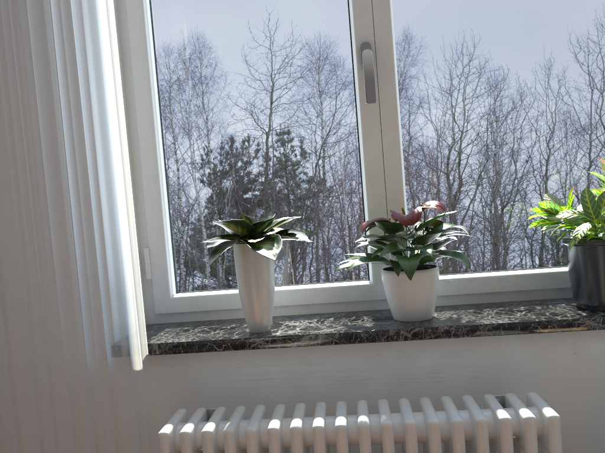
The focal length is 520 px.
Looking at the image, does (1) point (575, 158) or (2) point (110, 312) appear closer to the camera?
(2) point (110, 312)

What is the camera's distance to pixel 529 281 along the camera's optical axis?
1501 mm

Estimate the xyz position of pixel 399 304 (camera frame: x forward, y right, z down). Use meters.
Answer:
(1.36, 0.25, 0.18)

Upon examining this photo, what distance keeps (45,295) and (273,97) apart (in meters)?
0.84

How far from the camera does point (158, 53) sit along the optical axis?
160 cm

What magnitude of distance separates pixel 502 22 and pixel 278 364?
1.15m

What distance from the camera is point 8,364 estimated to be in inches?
52.3

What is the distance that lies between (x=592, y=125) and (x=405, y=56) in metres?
0.57

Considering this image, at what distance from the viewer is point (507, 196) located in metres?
1.53

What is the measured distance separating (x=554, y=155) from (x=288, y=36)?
2.80 feet

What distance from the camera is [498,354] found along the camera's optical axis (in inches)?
51.4

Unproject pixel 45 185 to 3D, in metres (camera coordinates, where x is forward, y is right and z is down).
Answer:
(1.32, -0.65, -0.13)

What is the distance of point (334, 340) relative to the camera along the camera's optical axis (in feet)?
4.29

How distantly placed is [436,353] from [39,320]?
1.01 meters

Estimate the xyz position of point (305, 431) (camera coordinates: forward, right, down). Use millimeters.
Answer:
(1176, 7, 440)

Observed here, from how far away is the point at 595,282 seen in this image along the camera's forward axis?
4.24 ft

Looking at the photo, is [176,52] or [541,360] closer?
[541,360]

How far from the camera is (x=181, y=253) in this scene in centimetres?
163

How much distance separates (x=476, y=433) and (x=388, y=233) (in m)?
0.53

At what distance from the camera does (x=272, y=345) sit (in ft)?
4.34
